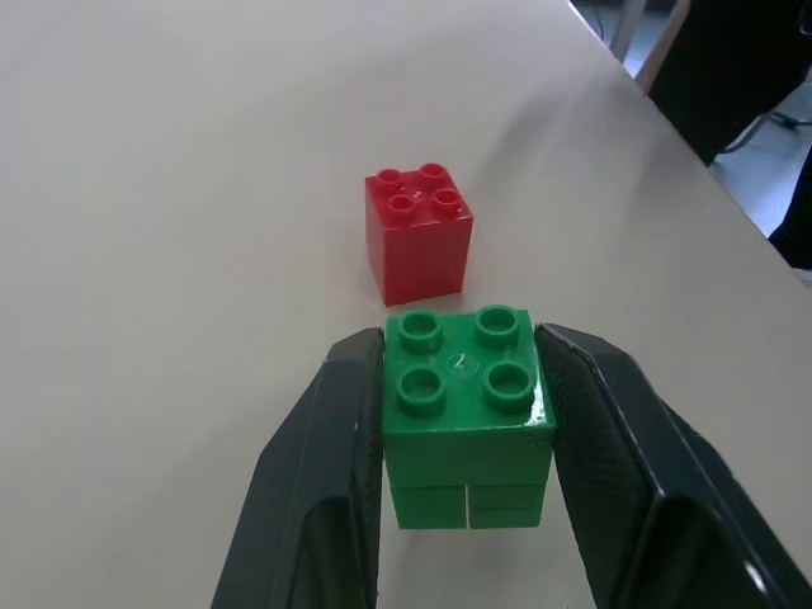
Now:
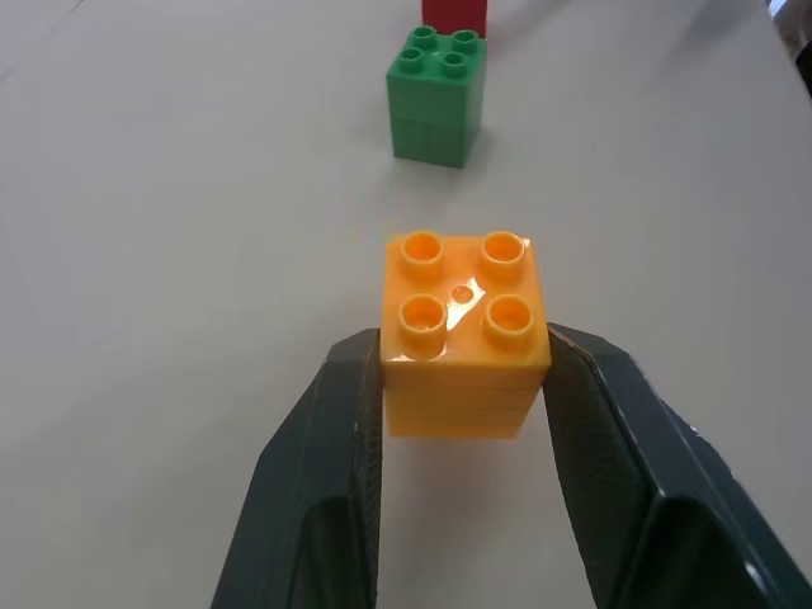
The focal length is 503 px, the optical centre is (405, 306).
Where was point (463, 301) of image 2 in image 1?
moved
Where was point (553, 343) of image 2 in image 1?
on the gripper
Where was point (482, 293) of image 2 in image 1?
moved
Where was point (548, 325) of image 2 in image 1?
moved
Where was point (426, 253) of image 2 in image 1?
moved
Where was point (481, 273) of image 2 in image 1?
moved
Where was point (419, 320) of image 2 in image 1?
moved
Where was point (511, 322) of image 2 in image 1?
moved
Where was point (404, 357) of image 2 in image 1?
moved
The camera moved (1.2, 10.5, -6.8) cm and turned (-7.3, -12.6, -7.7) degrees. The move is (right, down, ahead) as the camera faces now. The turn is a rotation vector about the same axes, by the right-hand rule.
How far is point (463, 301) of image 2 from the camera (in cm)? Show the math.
In image 1: it moved, so can't triangulate
Estimated depth ≈ 9.8 cm
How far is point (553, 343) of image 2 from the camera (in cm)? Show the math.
In image 1: it moves with the camera, so can't triangulate
Estimated depth ≈ 9.2 cm
